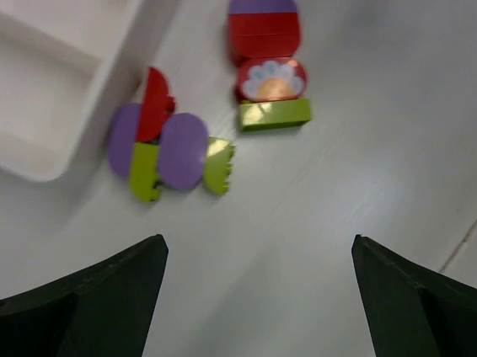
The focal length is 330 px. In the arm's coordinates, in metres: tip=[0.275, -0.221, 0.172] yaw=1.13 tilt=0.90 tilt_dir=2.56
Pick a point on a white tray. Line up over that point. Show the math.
White tray: at (76, 56)
Spot straight below the gripper: (234, 225)
Gap right in the picture: about -0.124 m
Gap up in the picture: about 0.135 m
Picture right, in the arm's axes = (cos(yaw), sin(yaw)) = (cos(1.13), sin(1.13)) = (0.427, 0.904)
Picture up, in the arm's axes = (-sin(yaw), cos(yaw)) = (-0.904, 0.427)
Move = gap right * picture right + gap up * picture up = -0.124 * (0.427, 0.904) + 0.135 * (-0.904, 0.427) = (-0.175, -0.054) m
New position = tip + move = (0.275, -0.221) + (-0.175, -0.054) = (0.100, -0.275) m
Distance to move = sqrt((-0.175)^2 + (-0.054)^2) = 0.183 m
Already lined up (within 0.02 m)? 0.183 >= 0.02, so no
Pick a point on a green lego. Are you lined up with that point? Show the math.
Green lego: at (291, 113)
Spot straight below the gripper: (234, 225)
Gap right in the picture: about 0.048 m
Gap up in the picture: about 0.100 m
Picture right, in the arm's axes = (cos(yaw), sin(yaw)) = (cos(1.13), sin(1.13)) = (0.427, 0.904)
Picture up, in the arm's axes = (-sin(yaw), cos(yaw)) = (-0.904, 0.427)
Move = gap right * picture right + gap up * picture up = 0.048 * (0.427, 0.904) + 0.100 * (-0.904, 0.427) = (-0.070, 0.086) m
New position = tip + move = (0.275, -0.221) + (-0.070, 0.086) = (0.205, -0.135) m
Distance to move = sqrt((-0.070)^2 + 0.086^2) = 0.111 m
Lined up (within 0.02 m)? 0.111 >= 0.02, so no
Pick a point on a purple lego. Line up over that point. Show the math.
Purple lego: at (184, 134)
Spot straight below the gripper: (234, 225)
Gap right in the picture: about -0.043 m
Gap up in the picture: about 0.078 m
Picture right, in the arm's axes = (cos(yaw), sin(yaw)) = (cos(1.13), sin(1.13)) = (0.427, 0.904)
Picture up, in the arm's axes = (-sin(yaw), cos(yaw)) = (-0.904, 0.427)
Move = gap right * picture right + gap up * picture up = -0.043 * (0.427, 0.904) + 0.078 * (-0.904, 0.427) = (-0.089, -0.006) m
New position = tip + move = (0.275, -0.221) + (-0.089, -0.006) = (0.186, -0.227) m
Distance to move = sqrt((-0.089)^2 + (-0.006)^2) = 0.089 m
Already lined up (within 0.02 m)? 0.089 >= 0.02, so no
